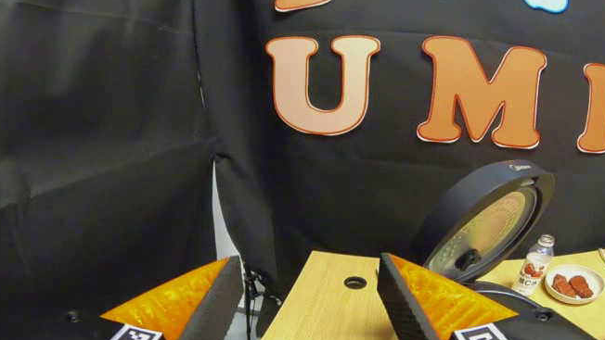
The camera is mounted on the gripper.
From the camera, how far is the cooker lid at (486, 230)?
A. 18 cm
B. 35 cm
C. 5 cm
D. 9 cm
B
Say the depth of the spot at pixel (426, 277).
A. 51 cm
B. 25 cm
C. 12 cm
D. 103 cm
C
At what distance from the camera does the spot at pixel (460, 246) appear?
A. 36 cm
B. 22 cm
A
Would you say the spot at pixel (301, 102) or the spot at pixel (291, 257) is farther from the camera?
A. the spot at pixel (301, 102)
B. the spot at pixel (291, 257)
B
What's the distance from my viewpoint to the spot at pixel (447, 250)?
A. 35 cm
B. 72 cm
A
